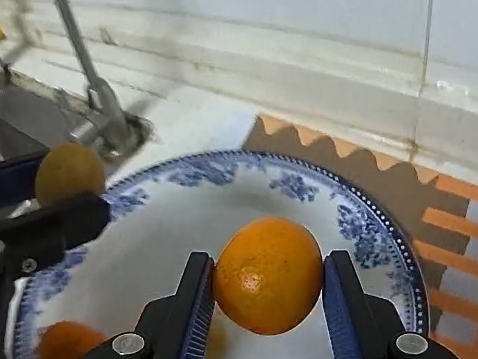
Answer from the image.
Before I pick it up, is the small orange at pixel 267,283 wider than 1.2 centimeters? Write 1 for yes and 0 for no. 1
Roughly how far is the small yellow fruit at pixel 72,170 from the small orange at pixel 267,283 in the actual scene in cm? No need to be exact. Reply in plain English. Straight-line distance, the small yellow fruit at pixel 72,170 to the small orange at pixel 267,283: 9 centimeters.
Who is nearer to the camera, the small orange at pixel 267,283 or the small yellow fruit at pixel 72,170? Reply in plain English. Between the small orange at pixel 267,283 and the small yellow fruit at pixel 72,170, the one more in the foreground is the small orange.
